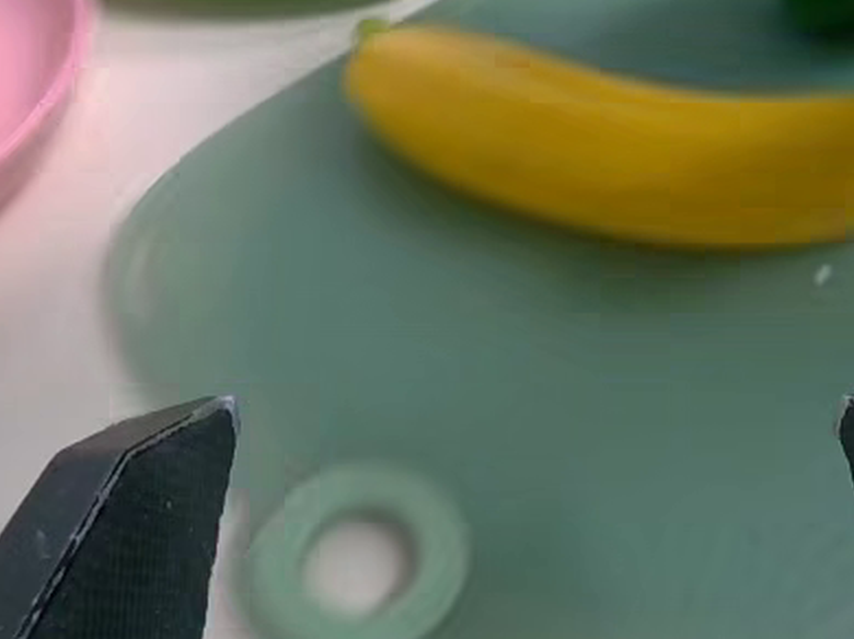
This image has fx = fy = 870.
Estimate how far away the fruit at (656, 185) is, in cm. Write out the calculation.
Physical size: about 3.6 cm
Edges: (648, 243), (672, 90)
Size in the image = sqrt((672 - 648)^2 + (243 - 90)^2) = 155 px
Distance from the camera = focal length * physical size / size in the image = 870 * 3.6 / 155 = 20.2 cm
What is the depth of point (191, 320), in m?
0.18
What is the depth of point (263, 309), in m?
0.18
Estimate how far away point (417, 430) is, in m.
0.16
